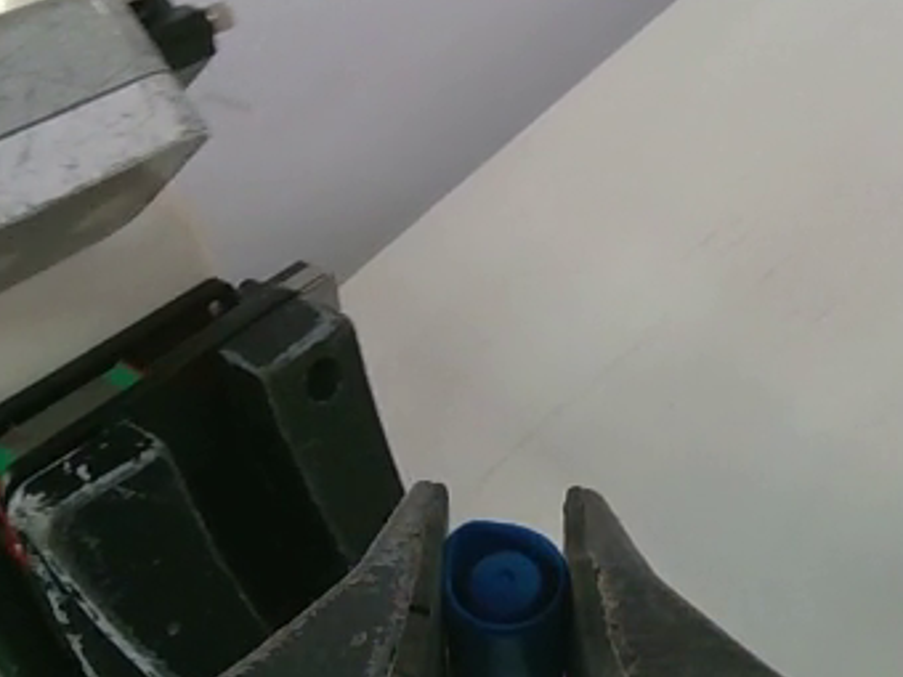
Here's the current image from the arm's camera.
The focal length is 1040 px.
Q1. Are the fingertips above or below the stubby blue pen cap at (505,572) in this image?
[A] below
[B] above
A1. [B]

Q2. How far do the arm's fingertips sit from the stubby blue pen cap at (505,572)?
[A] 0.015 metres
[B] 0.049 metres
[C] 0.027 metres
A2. [C]

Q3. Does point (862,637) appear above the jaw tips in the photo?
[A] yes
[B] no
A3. [B]

